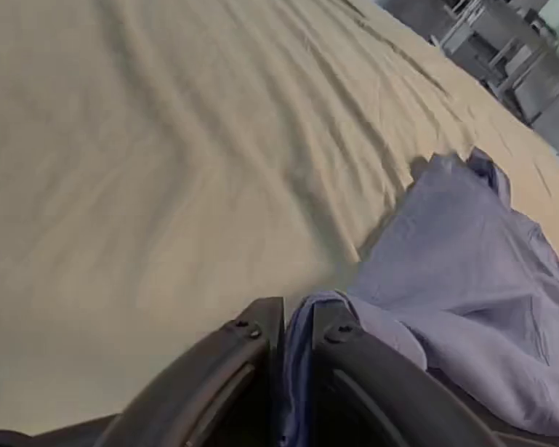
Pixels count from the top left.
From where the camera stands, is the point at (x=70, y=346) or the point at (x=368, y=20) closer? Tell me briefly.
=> That would be the point at (x=70, y=346).
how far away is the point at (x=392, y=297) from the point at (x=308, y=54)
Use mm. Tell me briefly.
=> Around 319 mm.
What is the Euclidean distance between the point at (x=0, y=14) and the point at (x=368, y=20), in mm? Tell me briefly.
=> About 671 mm, straight-line.
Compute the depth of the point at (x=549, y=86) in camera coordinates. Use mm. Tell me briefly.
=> About 3315 mm.
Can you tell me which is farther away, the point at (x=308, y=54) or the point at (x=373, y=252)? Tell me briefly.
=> The farther one is the point at (x=308, y=54).
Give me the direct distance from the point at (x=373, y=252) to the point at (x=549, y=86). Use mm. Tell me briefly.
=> That's roughly 4164 mm.
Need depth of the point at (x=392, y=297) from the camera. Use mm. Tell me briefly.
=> Roughly 288 mm.
